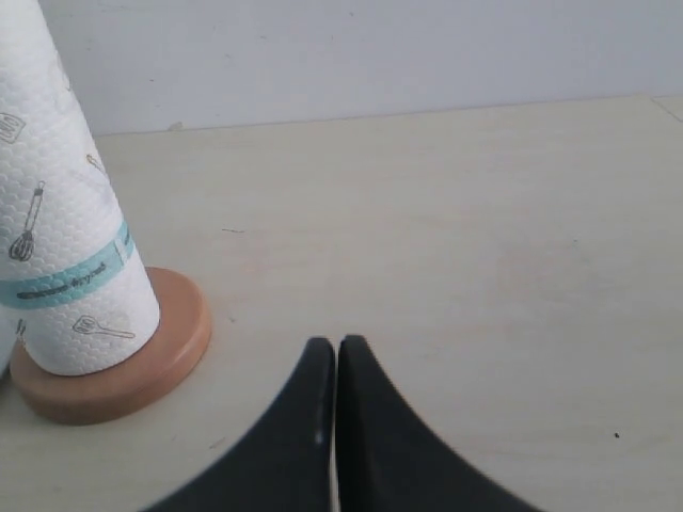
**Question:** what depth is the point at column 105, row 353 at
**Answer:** 0.316 m

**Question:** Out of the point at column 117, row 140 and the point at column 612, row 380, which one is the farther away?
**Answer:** the point at column 117, row 140

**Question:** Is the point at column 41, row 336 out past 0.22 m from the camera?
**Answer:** yes

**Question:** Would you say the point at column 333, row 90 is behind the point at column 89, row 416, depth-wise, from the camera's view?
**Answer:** yes

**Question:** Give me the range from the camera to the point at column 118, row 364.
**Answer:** 0.328 m

